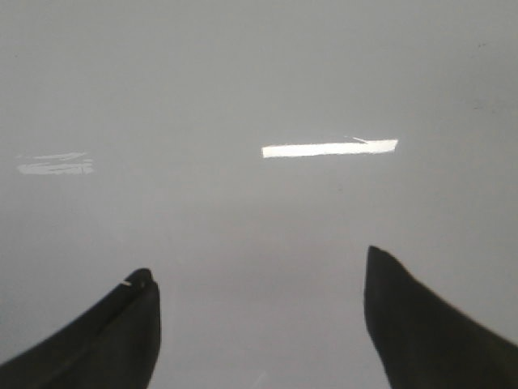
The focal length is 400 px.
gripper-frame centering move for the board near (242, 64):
1.9 cm left, 4.4 cm up.
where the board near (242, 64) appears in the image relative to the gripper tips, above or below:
Above.
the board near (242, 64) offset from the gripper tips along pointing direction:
31.2 cm.
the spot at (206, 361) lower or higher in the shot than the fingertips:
Lower.
